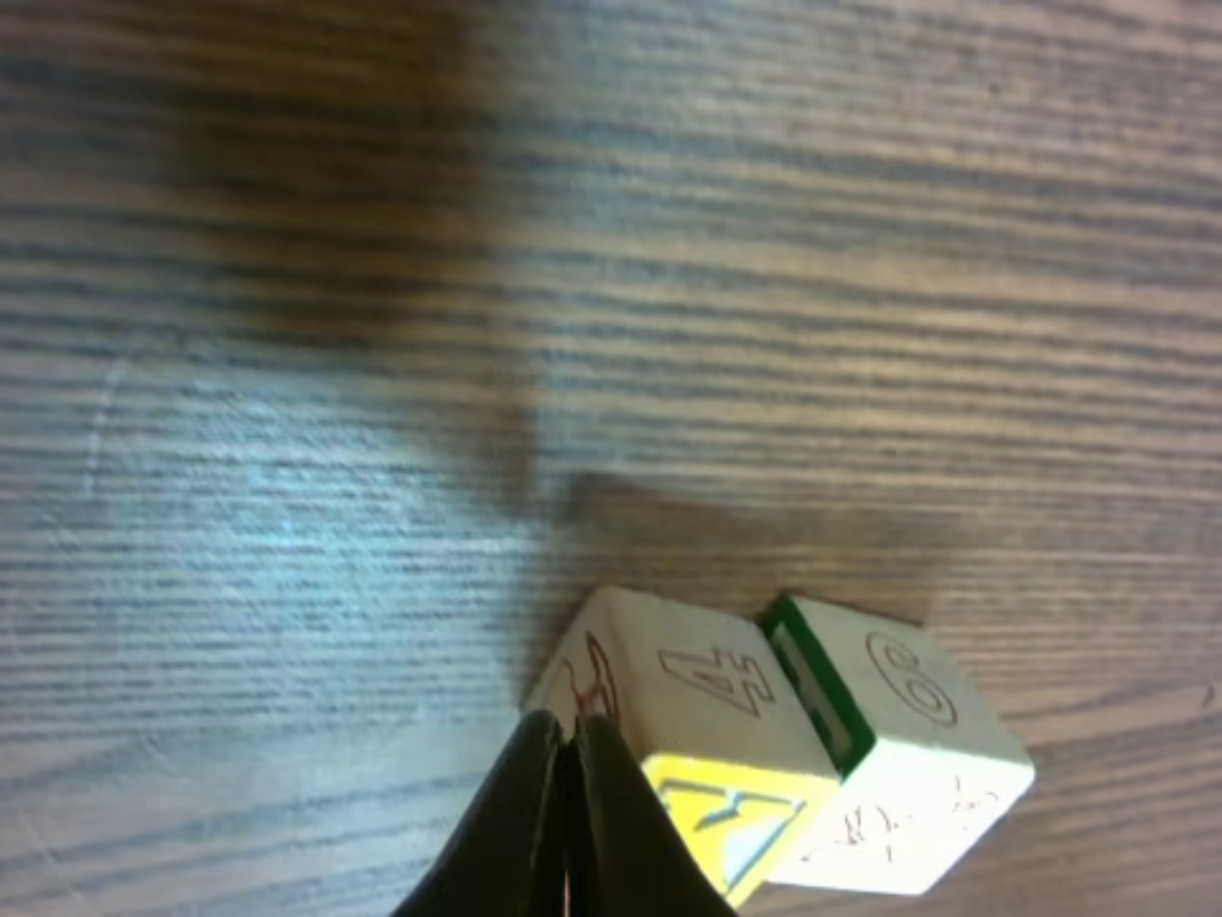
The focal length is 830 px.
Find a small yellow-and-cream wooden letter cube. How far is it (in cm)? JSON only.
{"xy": [663, 663], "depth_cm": 11.0}
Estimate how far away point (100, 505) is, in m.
0.100
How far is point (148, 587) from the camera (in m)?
0.107
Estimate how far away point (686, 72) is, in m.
0.086
